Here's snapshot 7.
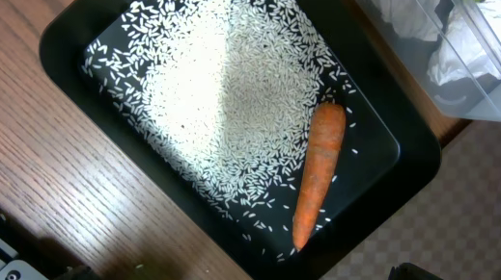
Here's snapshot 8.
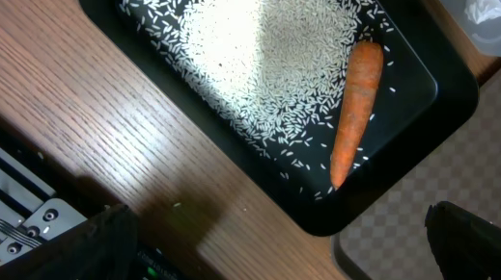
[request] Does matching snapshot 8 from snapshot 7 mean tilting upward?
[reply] no
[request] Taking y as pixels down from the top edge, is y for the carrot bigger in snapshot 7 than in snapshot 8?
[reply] yes
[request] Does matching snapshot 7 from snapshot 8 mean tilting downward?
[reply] no
